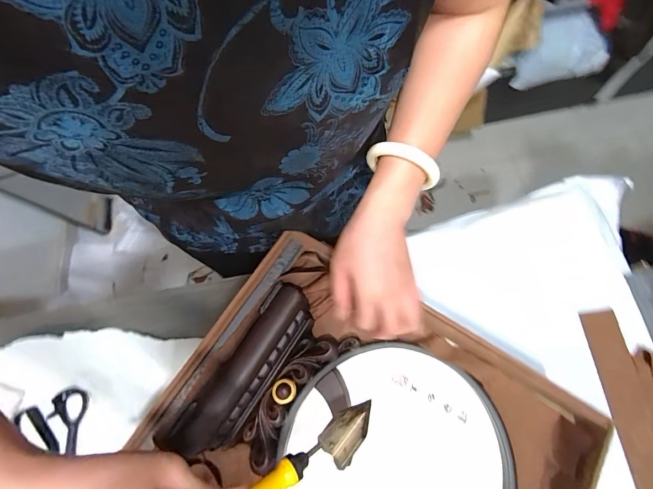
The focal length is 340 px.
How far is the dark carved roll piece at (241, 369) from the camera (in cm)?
42.1
